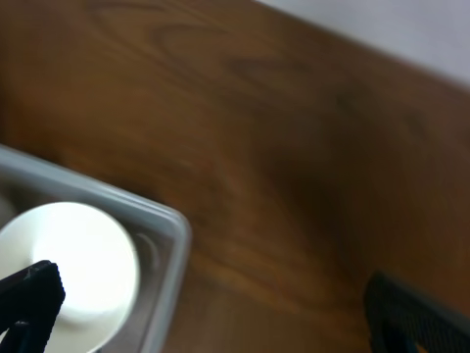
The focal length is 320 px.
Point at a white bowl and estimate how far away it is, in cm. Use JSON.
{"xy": [97, 258], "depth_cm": 26.2}
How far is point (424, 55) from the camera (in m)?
0.396
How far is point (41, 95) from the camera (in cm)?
35.5
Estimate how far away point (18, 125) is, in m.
0.343
